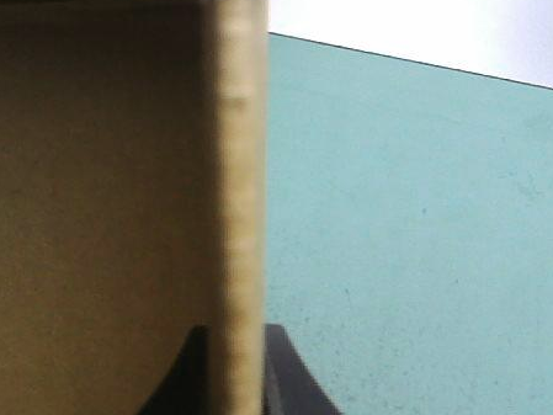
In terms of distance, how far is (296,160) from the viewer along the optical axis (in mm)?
468

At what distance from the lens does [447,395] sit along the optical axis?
0.396 metres

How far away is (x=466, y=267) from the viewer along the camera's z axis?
0.440 meters

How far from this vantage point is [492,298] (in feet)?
1.414

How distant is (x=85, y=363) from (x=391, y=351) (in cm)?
26.8

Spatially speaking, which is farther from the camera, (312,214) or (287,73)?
(287,73)

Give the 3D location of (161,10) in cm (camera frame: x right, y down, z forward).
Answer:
(-3.1, -5.3, 16.3)

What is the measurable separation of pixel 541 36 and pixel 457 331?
0.281 meters

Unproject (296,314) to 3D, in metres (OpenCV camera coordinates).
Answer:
(0.013, 0.072, 0.411)

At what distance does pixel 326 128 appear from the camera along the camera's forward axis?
48.5 cm

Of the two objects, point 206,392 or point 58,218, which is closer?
point 206,392

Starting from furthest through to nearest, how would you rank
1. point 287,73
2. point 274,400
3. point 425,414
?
point 287,73, point 425,414, point 274,400

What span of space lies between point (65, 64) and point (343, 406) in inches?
11.50

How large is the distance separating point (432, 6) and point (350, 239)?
0.777 feet

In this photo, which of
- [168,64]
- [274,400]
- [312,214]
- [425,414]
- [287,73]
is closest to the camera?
[274,400]

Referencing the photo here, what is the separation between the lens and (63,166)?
169 millimetres

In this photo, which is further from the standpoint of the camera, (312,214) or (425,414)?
(312,214)

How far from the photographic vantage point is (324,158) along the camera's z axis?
47.1cm

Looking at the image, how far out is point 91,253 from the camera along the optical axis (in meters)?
0.172

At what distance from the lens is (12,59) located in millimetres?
165

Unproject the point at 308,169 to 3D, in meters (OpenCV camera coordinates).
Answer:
(0.024, -0.029, 0.465)

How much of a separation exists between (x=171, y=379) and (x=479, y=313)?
1.203 ft

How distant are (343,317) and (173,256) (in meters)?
0.260
